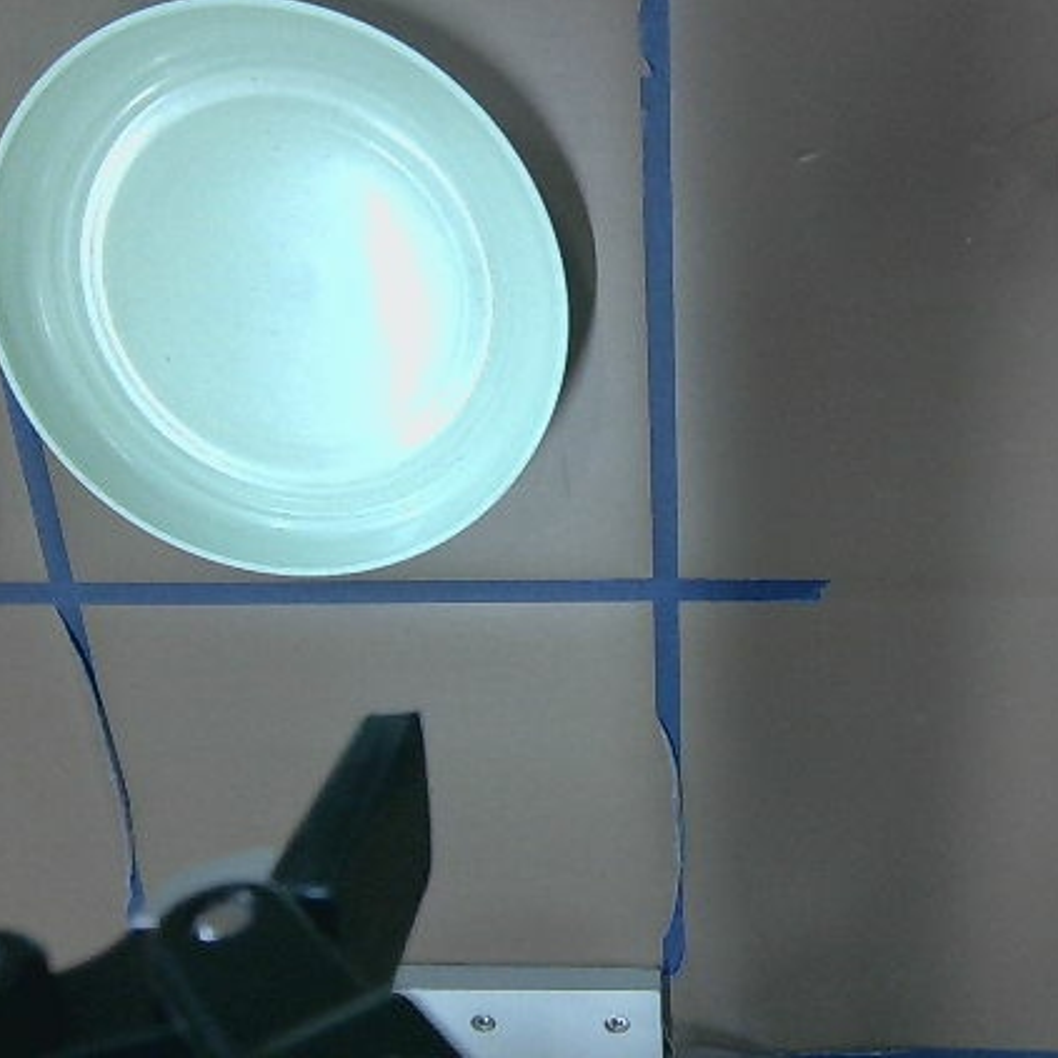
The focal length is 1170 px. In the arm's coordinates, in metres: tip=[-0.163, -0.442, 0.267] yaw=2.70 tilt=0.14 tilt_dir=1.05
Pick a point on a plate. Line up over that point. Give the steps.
Plate: pixel (273, 276)
Going straight down, the gripper lands at: (746, 303)
Error right in the picture ≈ -0.165 m
Error up in the picture ≈ 0.014 m
Picture right, in the arm's axes = (cos(yaw), sin(yaw)) = (cos(2.70), sin(2.70)) = (-0.904, 0.427)
Picture up, in the arm's axes = (-sin(yaw), cos(yaw)) = (-0.427, -0.904)
Move = error right × picture right + error up × picture up = -0.165 × (-0.904, 0.427) + 0.014 × (-0.427, -0.904) = (0.143, -0.083) m
Goal = tip + move = (-0.163, -0.442) + (0.143, -0.083) = (-0.020, -0.525) m
Length of the move = √(0.143² + (-0.083)²) = 0.165 m
Lined up to begin with (within 0.02 m)? 0.165 ≥ 0.02, so no
